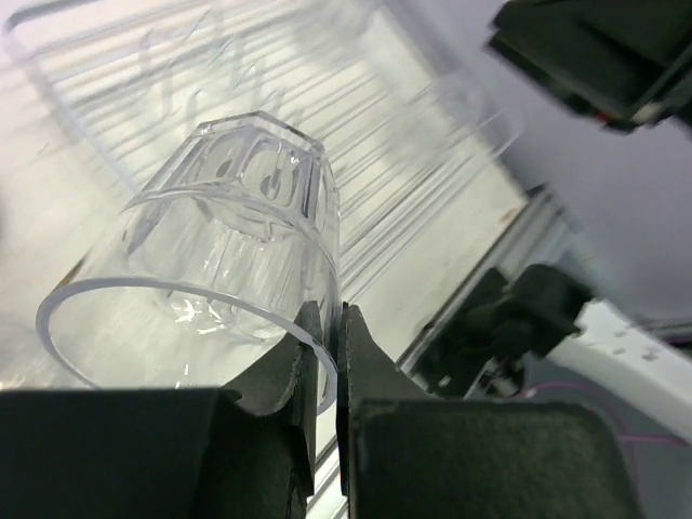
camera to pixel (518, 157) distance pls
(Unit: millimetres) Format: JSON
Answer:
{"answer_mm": 670}
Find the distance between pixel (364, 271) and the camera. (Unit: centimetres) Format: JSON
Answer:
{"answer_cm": 48.5}
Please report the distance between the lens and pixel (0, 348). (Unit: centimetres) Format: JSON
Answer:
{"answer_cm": 31.6}
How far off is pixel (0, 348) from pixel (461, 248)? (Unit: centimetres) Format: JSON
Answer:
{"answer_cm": 48.8}
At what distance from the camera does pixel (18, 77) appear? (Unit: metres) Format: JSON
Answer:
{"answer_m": 0.370}
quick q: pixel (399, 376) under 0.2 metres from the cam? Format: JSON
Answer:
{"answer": true}
